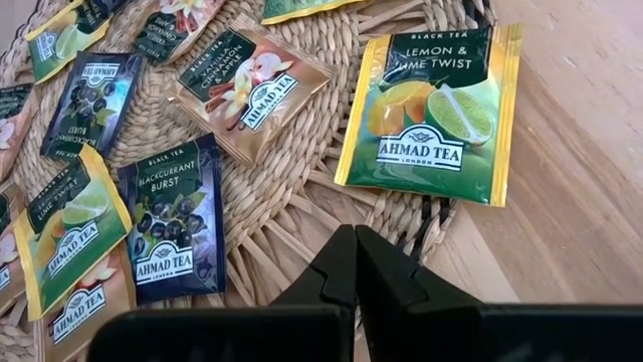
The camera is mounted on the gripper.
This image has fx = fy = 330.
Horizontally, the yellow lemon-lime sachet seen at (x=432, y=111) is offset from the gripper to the right.
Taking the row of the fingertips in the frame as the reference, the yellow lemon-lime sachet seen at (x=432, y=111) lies above it.
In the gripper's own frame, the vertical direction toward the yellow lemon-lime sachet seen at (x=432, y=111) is up.
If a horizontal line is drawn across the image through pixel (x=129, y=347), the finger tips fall above it.
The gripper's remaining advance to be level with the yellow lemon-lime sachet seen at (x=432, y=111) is 1.5 inches.
